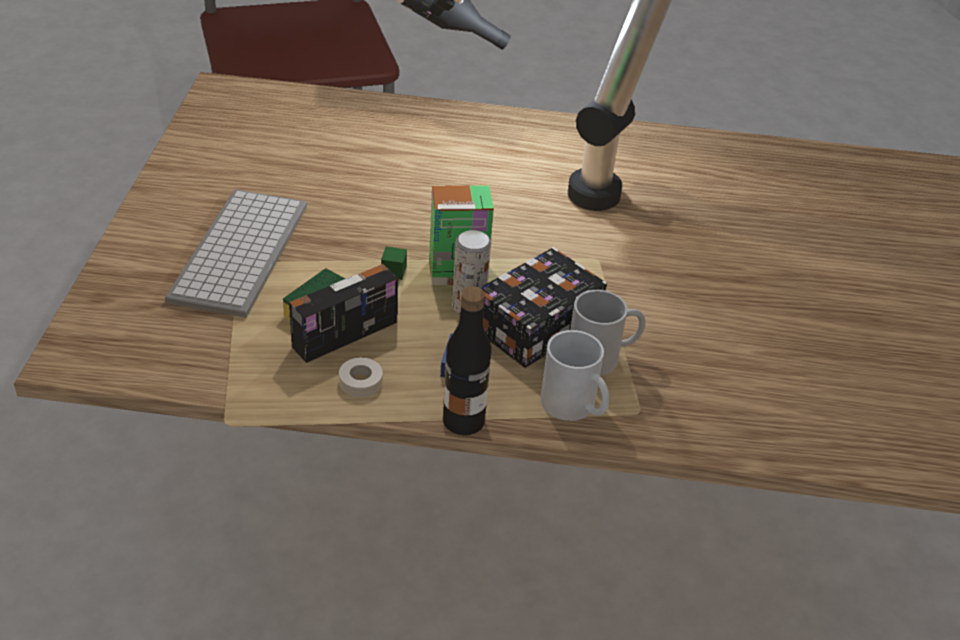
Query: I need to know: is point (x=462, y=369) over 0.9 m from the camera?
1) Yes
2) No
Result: 1
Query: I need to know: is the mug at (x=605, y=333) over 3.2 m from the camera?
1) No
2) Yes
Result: 1
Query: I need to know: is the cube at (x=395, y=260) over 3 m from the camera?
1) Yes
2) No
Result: 2
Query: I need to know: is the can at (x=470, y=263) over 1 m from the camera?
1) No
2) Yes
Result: 2
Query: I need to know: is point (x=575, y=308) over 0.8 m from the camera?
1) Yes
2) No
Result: 1
